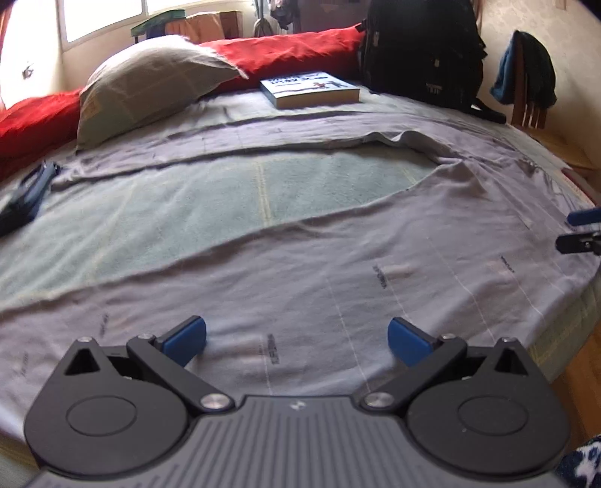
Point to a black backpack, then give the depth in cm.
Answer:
(420, 49), 51.8 cm

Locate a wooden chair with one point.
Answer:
(519,88)

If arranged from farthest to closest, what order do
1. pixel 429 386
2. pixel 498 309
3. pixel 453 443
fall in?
1. pixel 498 309
2. pixel 429 386
3. pixel 453 443

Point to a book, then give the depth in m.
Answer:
[311, 90], 0.505 m

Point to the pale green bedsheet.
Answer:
(210,195)

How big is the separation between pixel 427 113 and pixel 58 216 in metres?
0.67

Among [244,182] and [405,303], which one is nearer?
[405,303]

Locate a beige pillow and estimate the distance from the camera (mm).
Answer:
(150, 82), 484 mm

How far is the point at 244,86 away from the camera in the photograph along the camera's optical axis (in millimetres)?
662

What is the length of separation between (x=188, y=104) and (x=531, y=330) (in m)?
0.72

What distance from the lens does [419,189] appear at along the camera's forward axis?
0.831 feet

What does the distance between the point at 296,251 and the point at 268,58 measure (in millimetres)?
744

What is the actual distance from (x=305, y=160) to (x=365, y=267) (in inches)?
6.60

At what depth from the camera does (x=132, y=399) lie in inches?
2.11

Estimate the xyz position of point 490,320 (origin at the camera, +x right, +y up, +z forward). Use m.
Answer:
(0.127, -0.044, 0.150)

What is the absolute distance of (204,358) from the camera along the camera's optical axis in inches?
5.40

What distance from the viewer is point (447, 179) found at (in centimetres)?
25.6

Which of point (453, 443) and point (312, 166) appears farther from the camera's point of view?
point (312, 166)

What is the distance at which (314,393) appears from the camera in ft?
0.41

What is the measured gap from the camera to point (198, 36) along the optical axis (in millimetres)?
1240

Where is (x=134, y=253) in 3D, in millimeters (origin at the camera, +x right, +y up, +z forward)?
(-135, 0, 204)

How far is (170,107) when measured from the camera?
1.709 feet
